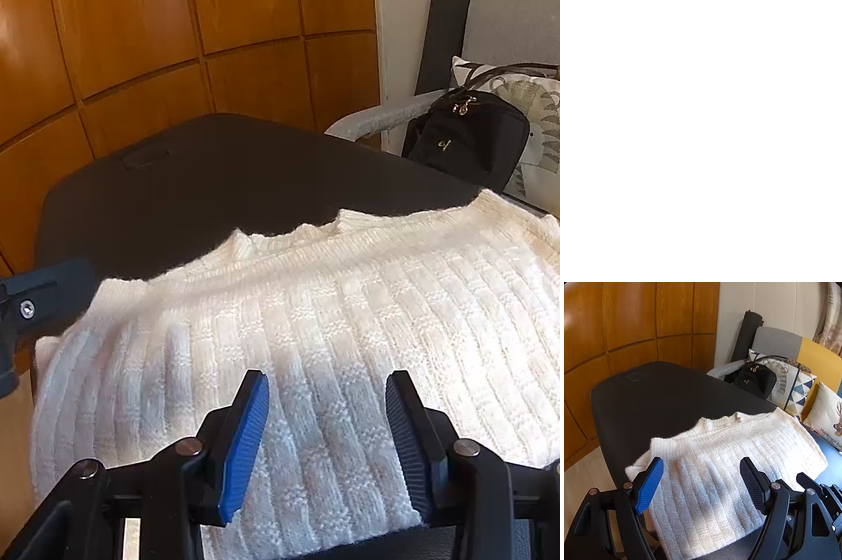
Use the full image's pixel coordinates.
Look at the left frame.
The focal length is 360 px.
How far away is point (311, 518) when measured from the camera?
0.149 meters

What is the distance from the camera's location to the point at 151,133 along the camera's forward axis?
91.8 cm

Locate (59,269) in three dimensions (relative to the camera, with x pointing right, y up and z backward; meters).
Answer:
(-0.076, 0.004, -0.106)

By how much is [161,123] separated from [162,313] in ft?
2.830

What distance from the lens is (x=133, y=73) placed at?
31.33 inches

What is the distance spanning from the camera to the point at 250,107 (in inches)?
41.78

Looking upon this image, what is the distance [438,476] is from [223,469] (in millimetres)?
49

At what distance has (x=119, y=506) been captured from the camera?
6.6 cm

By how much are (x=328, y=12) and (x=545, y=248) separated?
1.214 meters

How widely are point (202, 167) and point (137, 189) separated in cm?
12.2

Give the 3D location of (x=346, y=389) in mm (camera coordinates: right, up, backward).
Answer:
(35, -60, -185)

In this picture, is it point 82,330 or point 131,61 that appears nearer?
point 82,330

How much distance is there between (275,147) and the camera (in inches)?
23.53

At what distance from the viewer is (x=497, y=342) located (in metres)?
0.185

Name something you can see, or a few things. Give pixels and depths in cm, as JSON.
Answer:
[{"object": "black bag", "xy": [467, 140], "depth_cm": 61.8}, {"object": "white sweater", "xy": [346, 331], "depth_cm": 21.1}, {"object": "dark table", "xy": [230, 163], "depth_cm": 57.3}]

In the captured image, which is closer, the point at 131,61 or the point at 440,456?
the point at 440,456

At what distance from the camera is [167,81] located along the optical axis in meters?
0.864

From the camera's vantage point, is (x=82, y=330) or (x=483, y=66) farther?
(x=483, y=66)
